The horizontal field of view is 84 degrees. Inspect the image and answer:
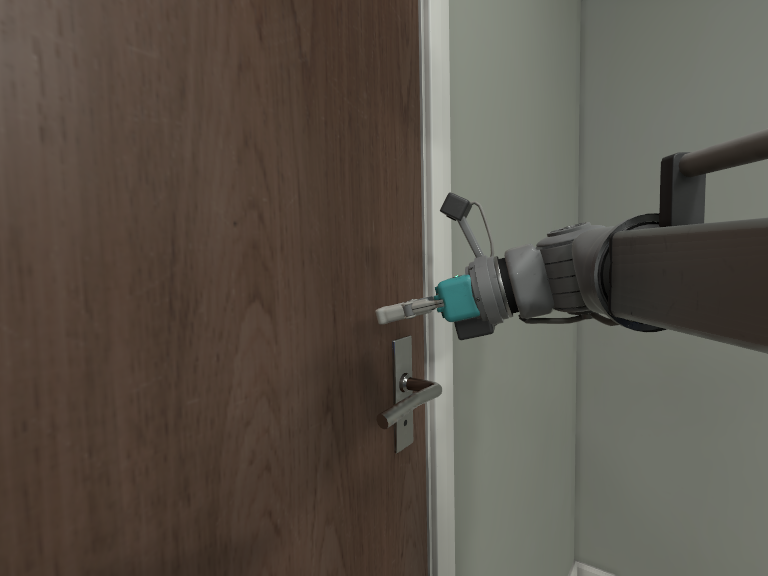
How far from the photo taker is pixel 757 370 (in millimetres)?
1175

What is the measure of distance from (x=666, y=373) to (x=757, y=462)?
12.23 inches

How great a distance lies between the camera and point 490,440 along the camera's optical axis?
82.7 centimetres

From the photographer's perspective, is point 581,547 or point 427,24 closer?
point 427,24

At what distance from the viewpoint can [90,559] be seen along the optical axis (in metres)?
0.27

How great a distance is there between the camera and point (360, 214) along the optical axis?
48.7cm

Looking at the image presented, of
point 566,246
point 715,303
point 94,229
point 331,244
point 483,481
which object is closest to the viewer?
point 715,303

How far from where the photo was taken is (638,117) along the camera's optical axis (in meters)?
1.29

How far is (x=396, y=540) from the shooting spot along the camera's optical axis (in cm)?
56.7

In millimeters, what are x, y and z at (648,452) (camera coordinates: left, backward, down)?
(-835, -1344, 519)

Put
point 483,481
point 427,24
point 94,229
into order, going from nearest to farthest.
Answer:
1. point 94,229
2. point 427,24
3. point 483,481

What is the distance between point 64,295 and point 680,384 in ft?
4.98

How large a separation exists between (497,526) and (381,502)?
46.3 cm

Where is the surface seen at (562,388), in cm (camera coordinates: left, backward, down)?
(-54.4, -129.7, 30.6)

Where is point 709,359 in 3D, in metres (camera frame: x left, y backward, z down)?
(-0.945, -1.236, 0.207)

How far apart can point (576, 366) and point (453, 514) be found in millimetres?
956

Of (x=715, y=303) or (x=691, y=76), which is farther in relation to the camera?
(x=691, y=76)

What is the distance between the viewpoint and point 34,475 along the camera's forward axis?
249 mm

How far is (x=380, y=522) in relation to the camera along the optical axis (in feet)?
1.76

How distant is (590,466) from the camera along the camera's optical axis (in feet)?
4.75

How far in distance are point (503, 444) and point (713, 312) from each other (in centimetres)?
75.1

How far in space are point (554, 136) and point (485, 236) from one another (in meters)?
0.55

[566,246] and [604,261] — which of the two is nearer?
[604,261]
